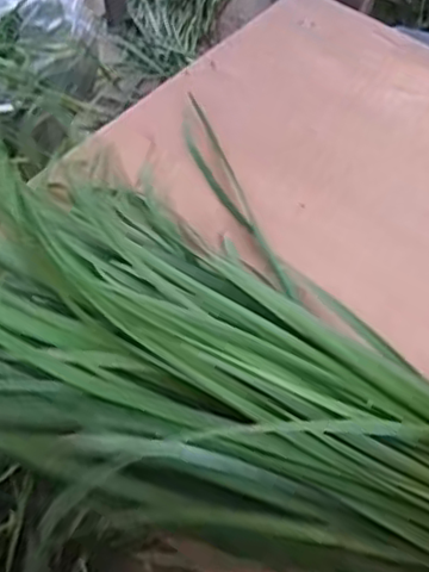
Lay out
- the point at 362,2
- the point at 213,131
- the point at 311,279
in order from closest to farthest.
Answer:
1. the point at 311,279
2. the point at 213,131
3. the point at 362,2

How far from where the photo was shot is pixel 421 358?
513 millimetres

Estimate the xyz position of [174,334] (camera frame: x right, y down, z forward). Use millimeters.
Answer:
(-21, 24, 400)

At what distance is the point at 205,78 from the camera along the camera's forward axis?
0.662 m

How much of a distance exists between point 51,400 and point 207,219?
0.224m

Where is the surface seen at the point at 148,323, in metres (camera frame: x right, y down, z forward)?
(-0.034, 0.019, 0.398)

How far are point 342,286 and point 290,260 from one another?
41 mm

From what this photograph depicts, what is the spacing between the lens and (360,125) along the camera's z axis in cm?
63.7

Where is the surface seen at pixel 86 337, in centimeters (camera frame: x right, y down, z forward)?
(-6.6, 2.6, 39.3)

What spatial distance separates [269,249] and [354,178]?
10.7cm

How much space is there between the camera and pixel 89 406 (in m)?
0.380

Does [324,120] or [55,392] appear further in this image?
[324,120]

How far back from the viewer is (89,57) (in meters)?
0.932

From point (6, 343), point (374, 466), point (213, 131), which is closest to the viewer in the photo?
point (374, 466)

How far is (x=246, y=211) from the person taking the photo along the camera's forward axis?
57.2 cm

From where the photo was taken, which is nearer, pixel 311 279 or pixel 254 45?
pixel 311 279

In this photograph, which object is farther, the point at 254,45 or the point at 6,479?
the point at 6,479

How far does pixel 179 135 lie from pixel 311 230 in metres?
0.140

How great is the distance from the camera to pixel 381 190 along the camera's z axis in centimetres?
59.8

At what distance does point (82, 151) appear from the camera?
59.0 centimetres

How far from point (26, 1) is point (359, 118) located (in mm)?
460

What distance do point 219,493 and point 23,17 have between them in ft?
2.223

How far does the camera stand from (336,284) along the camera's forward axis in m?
0.545
